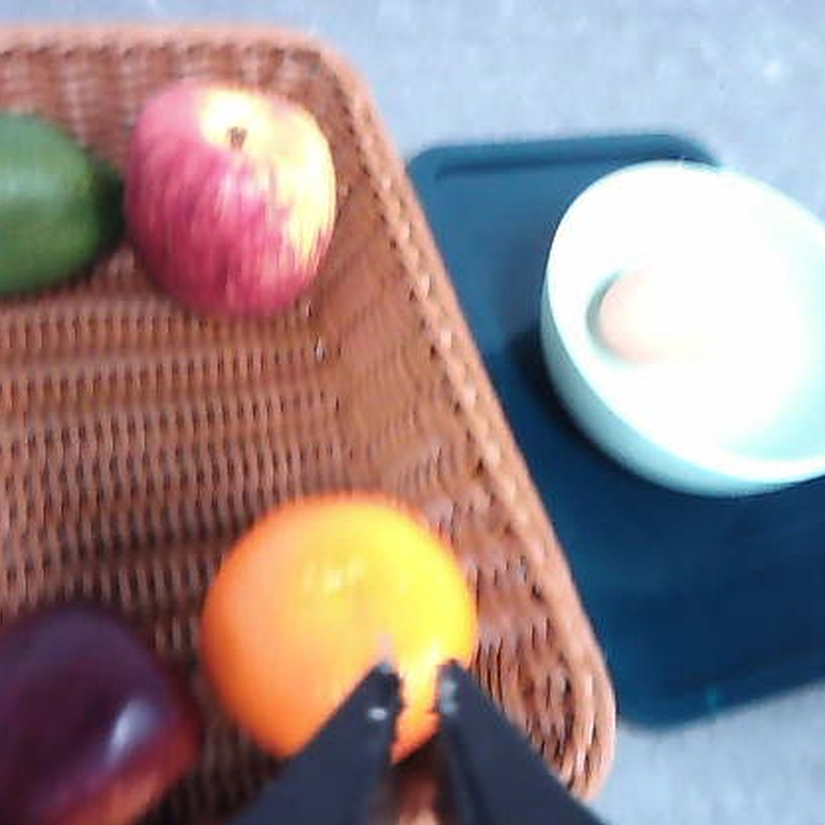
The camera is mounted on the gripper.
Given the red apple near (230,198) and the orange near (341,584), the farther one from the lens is the red apple.
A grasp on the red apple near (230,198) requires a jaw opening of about 6.7 cm.
